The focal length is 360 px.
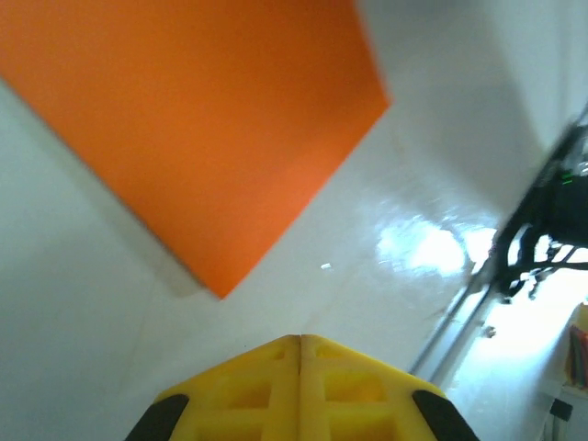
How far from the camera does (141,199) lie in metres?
0.09

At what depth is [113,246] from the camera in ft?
0.28

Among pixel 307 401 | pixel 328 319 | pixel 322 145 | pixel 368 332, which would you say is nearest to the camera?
pixel 307 401

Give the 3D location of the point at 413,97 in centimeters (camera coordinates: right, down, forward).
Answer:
(5.2, -5.3, 15.6)

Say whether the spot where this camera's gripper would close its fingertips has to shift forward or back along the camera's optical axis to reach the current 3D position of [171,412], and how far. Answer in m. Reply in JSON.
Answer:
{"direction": "back", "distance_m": 0.035}

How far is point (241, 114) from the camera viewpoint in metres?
0.10

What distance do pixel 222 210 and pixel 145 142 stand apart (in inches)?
1.10

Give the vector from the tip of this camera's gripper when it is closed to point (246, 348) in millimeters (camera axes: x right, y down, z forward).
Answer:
(-17, 8, 26)

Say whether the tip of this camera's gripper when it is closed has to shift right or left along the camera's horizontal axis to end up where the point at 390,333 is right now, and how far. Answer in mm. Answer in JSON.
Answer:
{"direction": "right", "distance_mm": 48}

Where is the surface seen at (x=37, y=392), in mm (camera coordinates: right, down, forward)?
(-57, 39, 80)

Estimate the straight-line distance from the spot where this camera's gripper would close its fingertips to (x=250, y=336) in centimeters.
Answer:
3.1

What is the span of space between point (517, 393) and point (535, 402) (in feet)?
0.45

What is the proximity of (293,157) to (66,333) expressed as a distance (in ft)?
0.25

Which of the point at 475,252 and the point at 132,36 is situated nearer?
the point at 132,36

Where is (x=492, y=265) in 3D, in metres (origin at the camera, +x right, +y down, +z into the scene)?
(0.150, 0.034, 0.270)

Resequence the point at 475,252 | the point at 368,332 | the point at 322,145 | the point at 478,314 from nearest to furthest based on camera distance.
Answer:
1. the point at 322,145
2. the point at 368,332
3. the point at 475,252
4. the point at 478,314

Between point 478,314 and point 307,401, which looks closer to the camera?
point 307,401

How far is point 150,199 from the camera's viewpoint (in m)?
0.09

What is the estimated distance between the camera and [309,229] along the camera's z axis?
12.8cm

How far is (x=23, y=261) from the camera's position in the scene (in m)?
0.07

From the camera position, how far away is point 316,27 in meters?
0.11

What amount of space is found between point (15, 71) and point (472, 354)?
312mm

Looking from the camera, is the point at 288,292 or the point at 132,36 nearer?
the point at 132,36

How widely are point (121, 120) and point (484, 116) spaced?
0.20 metres

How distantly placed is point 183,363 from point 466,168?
0.591 feet

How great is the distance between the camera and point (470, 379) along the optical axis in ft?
0.94

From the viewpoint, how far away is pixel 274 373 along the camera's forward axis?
0.07m
